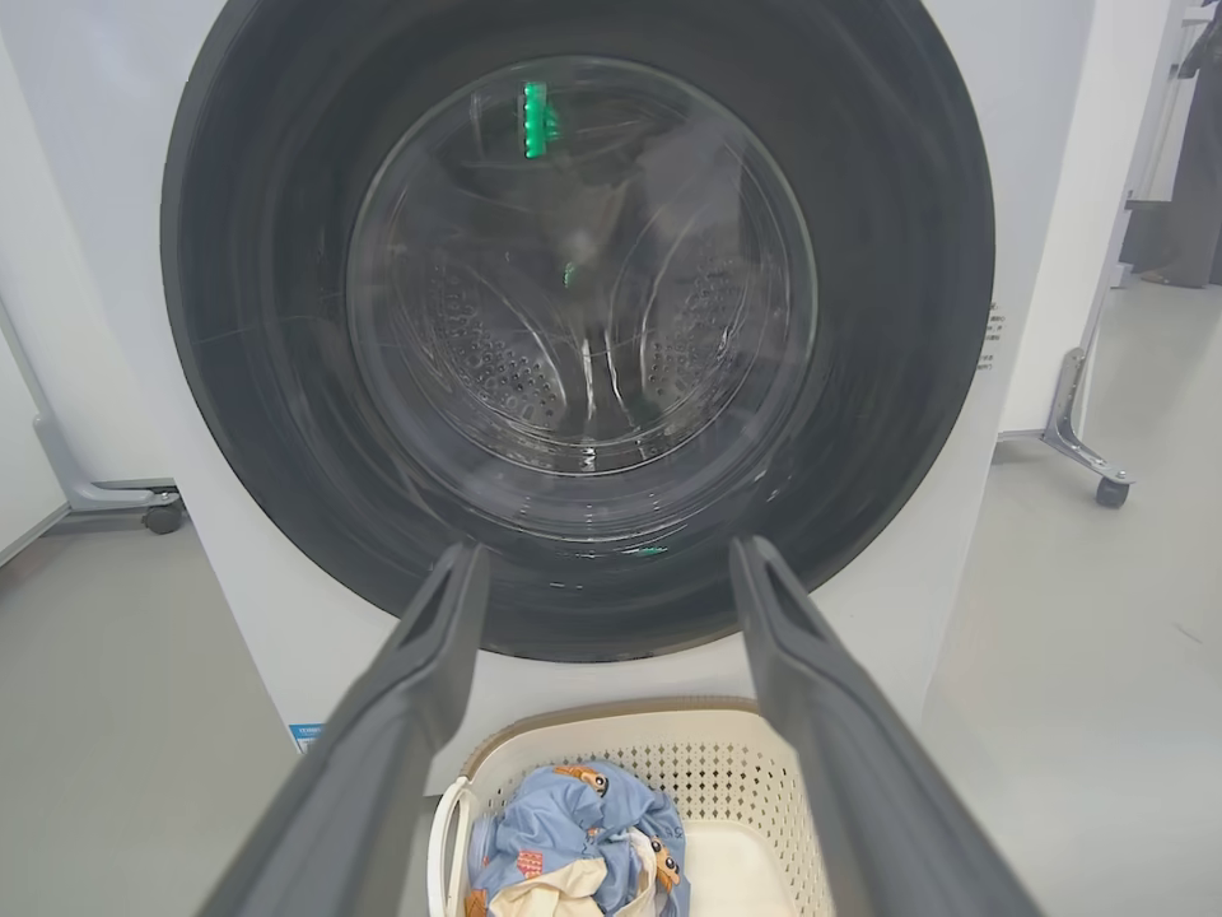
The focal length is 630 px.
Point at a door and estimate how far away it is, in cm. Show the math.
Pixel: (290, 383)
Edge pixels: (173, 331), (982, 331)
Apparent span = 982 - 173 = 809 px
Real span ≈ 48.0 cm
Depth = focal length * real span / apparent span = 630 * 48.0 / 809 = 37.4 cm
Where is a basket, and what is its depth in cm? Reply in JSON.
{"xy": [724, 776], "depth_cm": 56.8}
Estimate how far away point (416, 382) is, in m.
0.440
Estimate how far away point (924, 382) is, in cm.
38.9
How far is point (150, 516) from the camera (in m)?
1.151
